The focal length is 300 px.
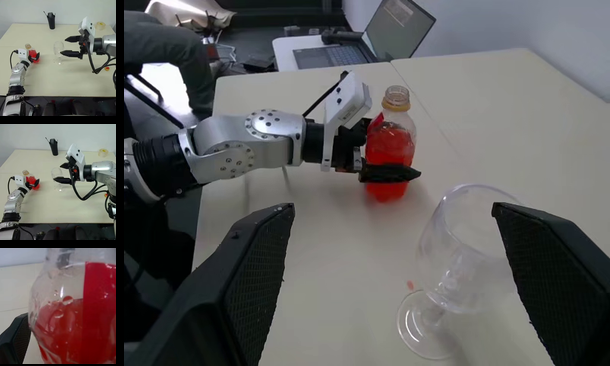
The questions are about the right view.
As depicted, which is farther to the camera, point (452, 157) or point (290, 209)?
point (452, 157)

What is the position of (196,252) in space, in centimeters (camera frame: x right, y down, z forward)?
(-19.0, 7.7, 33.9)

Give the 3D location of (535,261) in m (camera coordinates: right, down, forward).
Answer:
(0.047, 0.021, 0.080)

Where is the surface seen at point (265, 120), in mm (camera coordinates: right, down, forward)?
(-107, -71, 330)

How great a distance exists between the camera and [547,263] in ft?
0.25

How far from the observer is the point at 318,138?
34.0 cm

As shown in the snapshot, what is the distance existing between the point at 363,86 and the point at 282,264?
25.5 cm

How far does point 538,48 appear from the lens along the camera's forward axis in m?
0.76

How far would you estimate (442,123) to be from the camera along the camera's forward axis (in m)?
0.54

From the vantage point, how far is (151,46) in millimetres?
1320

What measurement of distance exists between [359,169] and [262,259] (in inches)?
10.78

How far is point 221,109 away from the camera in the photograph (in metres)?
0.54

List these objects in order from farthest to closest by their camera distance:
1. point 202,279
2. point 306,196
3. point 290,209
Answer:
point 306,196, point 290,209, point 202,279

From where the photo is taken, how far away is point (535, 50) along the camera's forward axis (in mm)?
765

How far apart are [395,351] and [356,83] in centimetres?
26.6

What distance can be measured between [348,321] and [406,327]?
0.06m

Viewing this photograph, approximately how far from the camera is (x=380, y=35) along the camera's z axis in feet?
3.32

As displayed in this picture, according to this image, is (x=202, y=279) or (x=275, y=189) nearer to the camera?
(x=202, y=279)

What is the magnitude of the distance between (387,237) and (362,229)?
0.03 meters

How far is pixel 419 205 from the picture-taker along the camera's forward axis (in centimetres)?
40.4

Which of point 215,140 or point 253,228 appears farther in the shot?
point 215,140

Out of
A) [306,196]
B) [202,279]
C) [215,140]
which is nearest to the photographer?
[202,279]
